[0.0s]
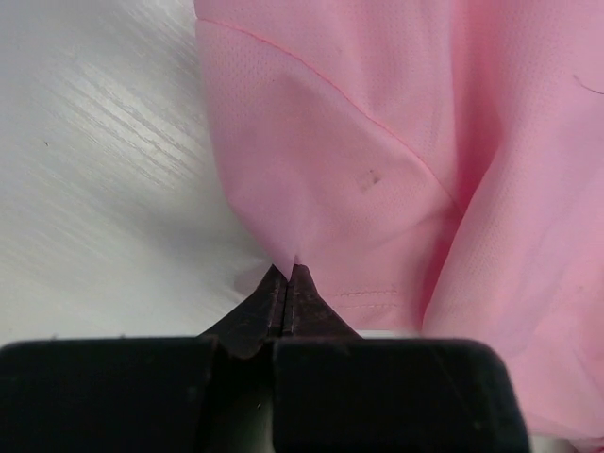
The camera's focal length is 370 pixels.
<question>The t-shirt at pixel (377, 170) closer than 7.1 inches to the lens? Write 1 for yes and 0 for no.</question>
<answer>1</answer>
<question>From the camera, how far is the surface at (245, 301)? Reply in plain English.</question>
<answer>It's about 4.0 inches away.</answer>
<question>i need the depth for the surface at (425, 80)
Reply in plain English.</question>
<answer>It's about 4.9 inches away.</answer>
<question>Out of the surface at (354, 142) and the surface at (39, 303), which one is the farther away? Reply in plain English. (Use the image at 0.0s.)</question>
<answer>The more distant is the surface at (39, 303).</answer>
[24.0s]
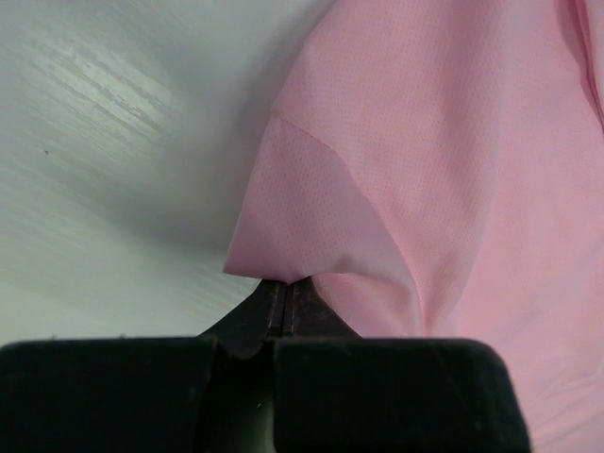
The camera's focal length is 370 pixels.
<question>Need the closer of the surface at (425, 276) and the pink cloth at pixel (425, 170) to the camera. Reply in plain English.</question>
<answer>The pink cloth at pixel (425, 170) is in front.</answer>
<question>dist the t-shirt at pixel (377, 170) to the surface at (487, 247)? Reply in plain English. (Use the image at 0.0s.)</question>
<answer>About 2.0 inches apart.</answer>
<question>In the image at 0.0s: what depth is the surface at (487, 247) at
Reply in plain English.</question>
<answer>Close to 5.5 inches.</answer>
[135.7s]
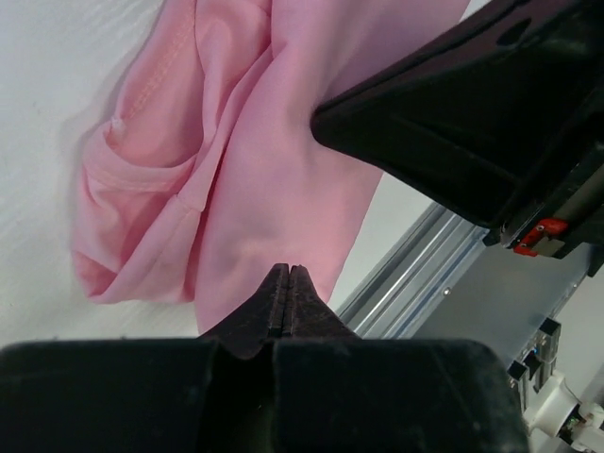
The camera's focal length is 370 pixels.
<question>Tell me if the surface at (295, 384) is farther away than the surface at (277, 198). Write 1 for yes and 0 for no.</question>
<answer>0</answer>
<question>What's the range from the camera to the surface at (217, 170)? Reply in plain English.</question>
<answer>It's 6.2 inches away.</answer>
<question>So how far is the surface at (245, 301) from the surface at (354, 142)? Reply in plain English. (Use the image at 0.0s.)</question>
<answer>~2.6 inches</answer>
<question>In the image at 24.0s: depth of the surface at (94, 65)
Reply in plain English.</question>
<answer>Around 4.2 inches.</answer>
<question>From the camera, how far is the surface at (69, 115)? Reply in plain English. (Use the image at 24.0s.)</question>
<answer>Its depth is about 4.4 inches.</answer>
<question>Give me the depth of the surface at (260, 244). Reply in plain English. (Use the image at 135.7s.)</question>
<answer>Around 6.7 inches.</answer>
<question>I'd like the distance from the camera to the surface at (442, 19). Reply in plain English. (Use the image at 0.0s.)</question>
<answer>4.5 inches.</answer>
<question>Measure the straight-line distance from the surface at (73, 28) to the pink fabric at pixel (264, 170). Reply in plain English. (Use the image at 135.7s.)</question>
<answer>It's about 3.1 inches.</answer>
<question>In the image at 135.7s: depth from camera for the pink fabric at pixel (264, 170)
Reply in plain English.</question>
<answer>Somewhere near 6.0 inches.</answer>
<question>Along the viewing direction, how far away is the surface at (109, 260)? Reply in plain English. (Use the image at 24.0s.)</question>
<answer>It's 5.5 inches away.</answer>
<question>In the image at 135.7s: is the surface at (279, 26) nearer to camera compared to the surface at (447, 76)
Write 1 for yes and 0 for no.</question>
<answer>0</answer>
